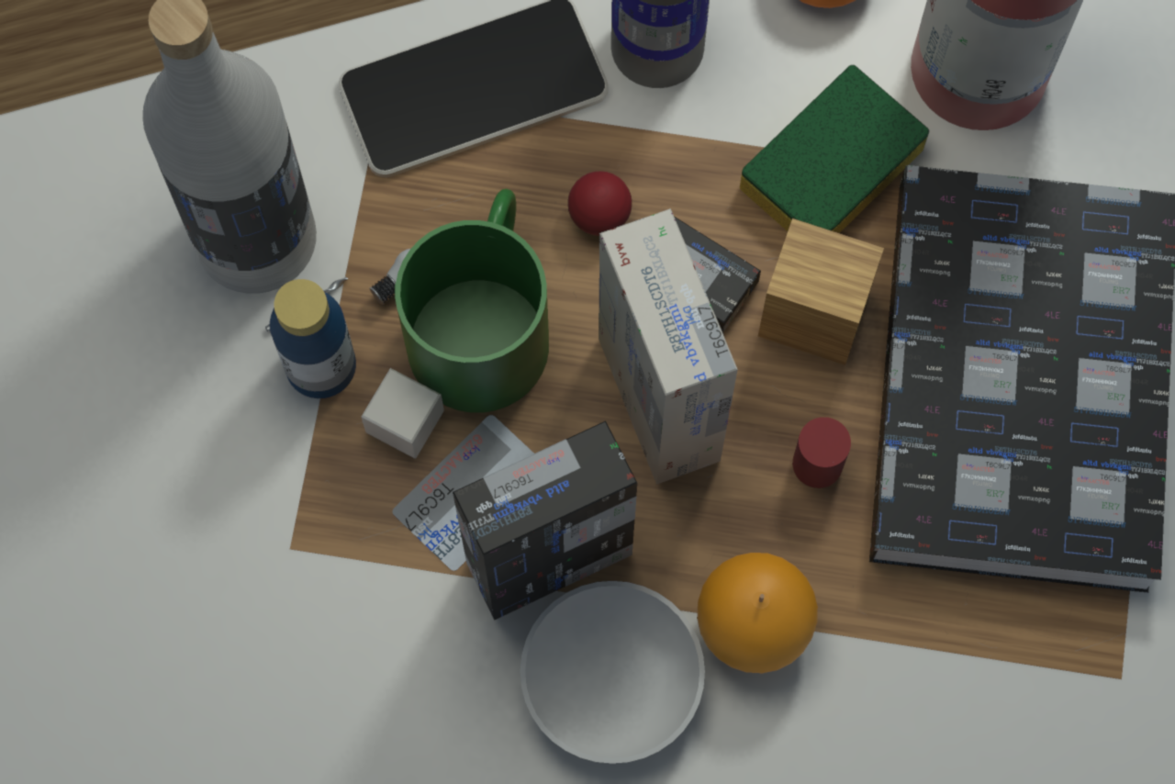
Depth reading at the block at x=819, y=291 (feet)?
5
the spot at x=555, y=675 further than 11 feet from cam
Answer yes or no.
no
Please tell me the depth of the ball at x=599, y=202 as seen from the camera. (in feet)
5
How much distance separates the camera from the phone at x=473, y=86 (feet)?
5
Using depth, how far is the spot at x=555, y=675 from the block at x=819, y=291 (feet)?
1
